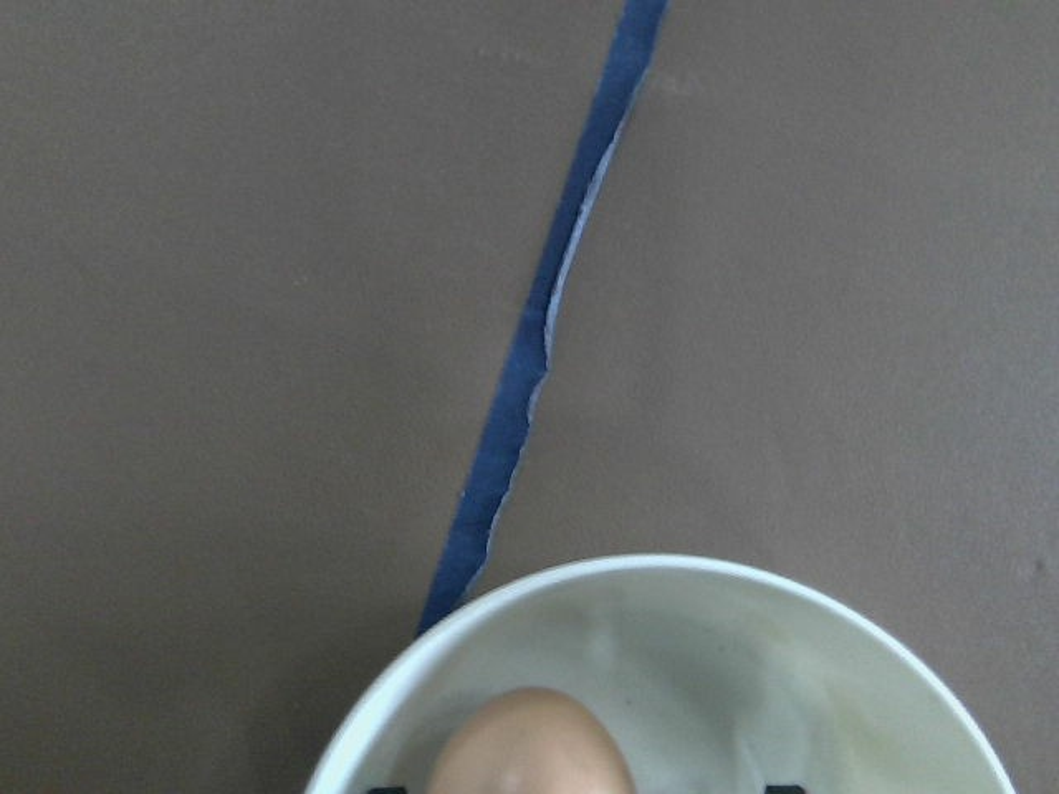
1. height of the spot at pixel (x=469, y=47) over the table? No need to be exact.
0 inches
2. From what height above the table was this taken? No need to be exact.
7 inches
